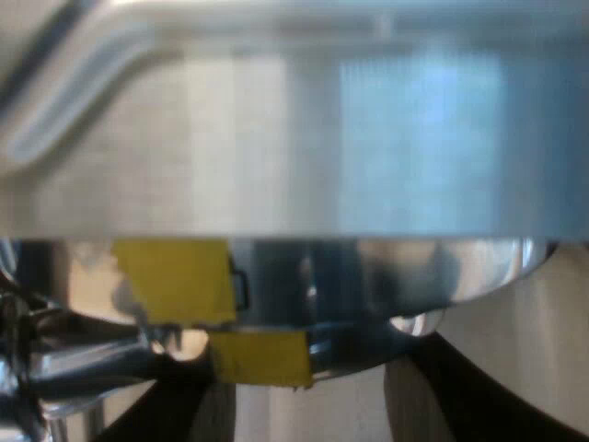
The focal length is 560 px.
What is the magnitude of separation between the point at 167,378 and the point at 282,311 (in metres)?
0.023

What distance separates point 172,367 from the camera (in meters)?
0.086

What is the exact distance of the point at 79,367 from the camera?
0.316 feet

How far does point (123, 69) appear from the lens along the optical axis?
0.244 ft

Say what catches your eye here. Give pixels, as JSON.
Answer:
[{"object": "espresso machine", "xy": [294, 157]}]

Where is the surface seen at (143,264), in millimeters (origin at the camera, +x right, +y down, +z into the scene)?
(-22, 5, 76)

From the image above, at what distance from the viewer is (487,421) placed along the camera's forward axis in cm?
6.8

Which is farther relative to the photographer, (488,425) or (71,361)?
(71,361)

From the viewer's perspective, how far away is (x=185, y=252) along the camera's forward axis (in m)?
0.076

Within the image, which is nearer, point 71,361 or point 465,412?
point 465,412

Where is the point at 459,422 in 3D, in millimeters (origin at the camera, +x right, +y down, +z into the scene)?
(19, 23, 69)

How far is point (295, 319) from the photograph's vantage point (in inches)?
3.10

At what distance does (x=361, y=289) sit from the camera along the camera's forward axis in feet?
0.258

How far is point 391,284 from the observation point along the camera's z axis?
7.9 cm
